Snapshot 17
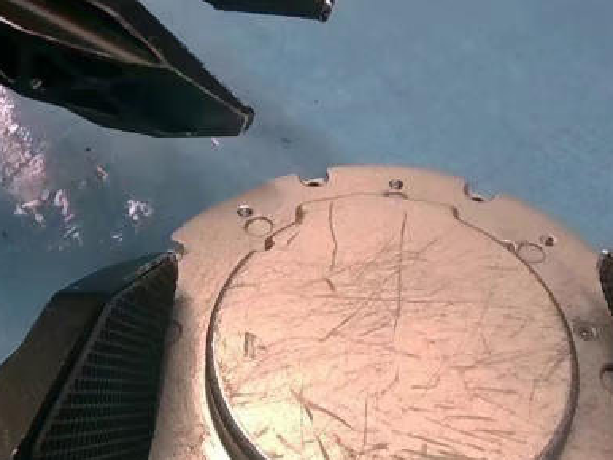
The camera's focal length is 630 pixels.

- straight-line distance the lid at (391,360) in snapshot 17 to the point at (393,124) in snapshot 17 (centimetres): 13.2
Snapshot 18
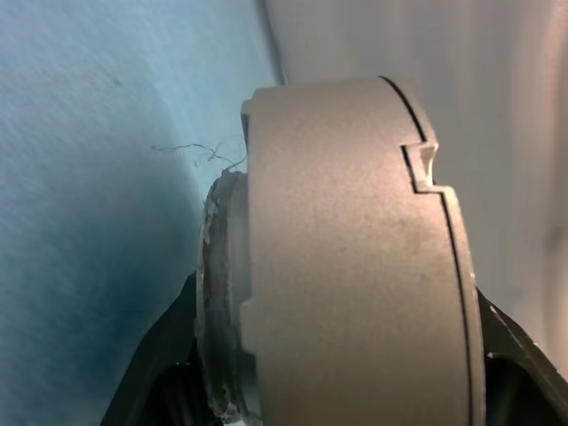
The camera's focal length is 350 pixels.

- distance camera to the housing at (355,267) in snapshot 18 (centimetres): 5.8
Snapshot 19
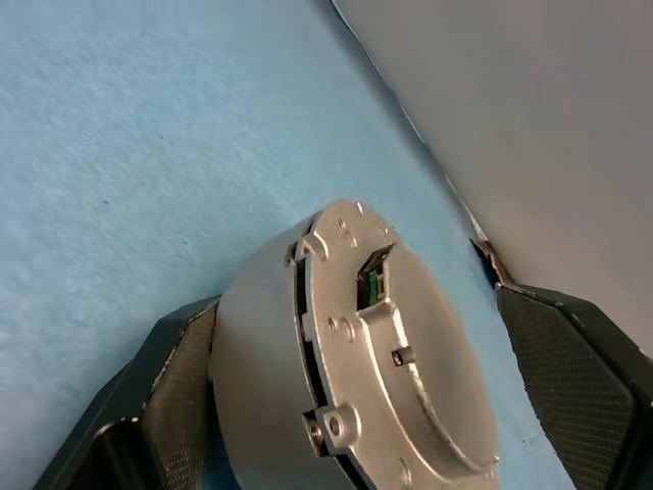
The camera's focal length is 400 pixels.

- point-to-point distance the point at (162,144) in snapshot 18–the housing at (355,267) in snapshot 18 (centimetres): 10.4
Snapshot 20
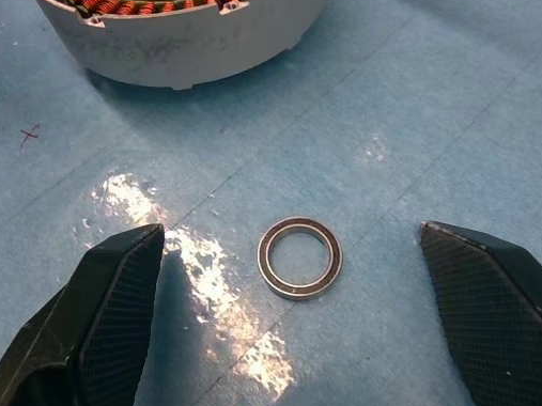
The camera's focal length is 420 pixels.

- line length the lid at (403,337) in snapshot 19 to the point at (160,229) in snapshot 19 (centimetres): 7.2
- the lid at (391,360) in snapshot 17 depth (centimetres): 9.0
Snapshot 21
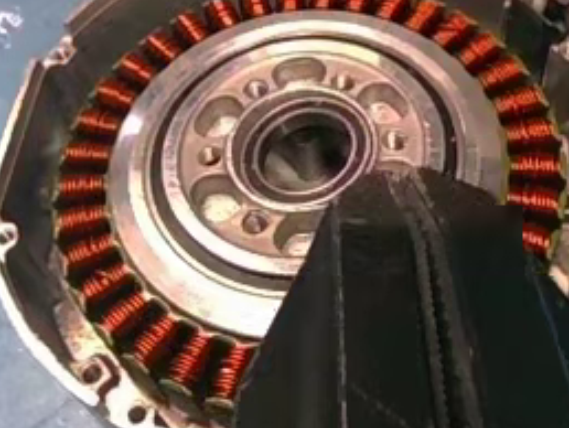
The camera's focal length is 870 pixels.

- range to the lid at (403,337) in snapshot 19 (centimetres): 8.9
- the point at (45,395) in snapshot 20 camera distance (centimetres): 5.8
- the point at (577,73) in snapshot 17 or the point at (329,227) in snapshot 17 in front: point at (329,227) in snapshot 17
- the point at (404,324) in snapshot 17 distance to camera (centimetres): 9.5
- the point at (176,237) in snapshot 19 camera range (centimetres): 11.4
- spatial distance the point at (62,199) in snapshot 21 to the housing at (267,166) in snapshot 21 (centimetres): 3.3
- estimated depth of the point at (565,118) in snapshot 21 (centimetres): 14.0
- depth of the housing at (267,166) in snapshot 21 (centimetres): 14.1
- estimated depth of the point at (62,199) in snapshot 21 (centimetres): 14.1
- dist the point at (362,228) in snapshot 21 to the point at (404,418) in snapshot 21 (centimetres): 2.3
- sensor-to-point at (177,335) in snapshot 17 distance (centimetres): 9.9
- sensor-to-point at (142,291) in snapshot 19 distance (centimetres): 9.9
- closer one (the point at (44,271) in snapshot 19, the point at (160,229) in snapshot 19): point at (44,271) in snapshot 19
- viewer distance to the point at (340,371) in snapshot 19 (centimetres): 7.5
